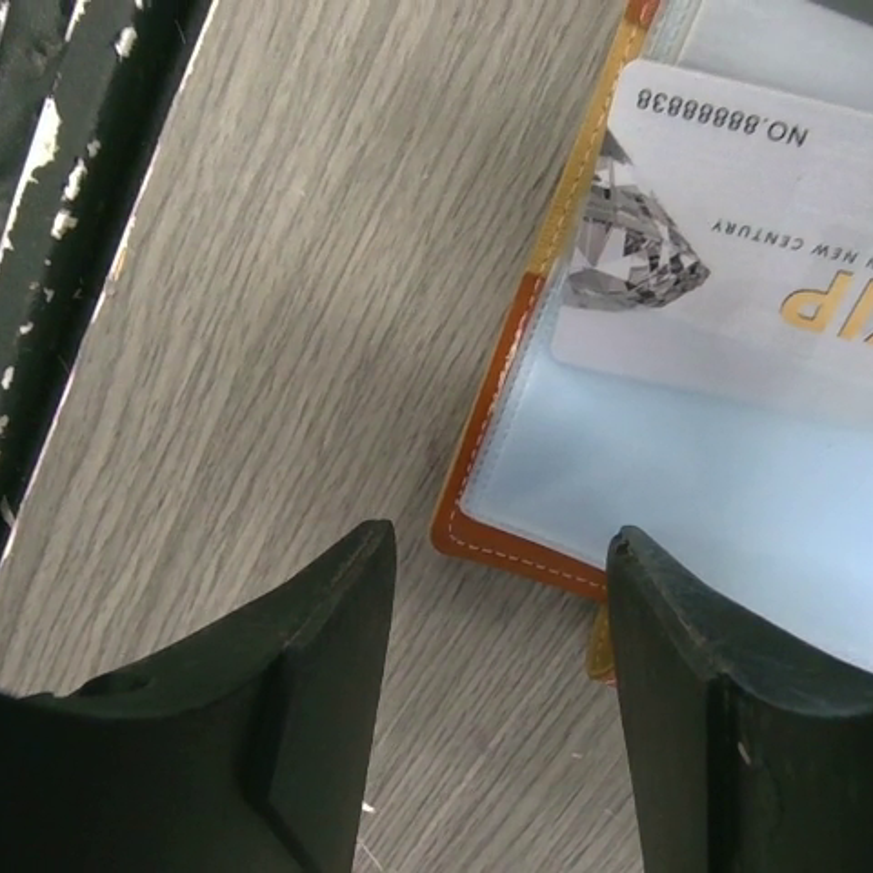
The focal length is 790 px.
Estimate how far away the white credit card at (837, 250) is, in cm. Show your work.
Physical size ~ 4.8 cm
Opposite edges: (801, 411), (868, 115)
Size in pixels = sqrt((868 - 801)**2 + (411 - 115)**2) = 303 px
Distance from the camera = focal length * physical size / size in pixels = 790 * 4.8 / 303 = 12.5 cm
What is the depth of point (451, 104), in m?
0.13
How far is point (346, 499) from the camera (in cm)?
16.1
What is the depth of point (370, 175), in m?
0.14
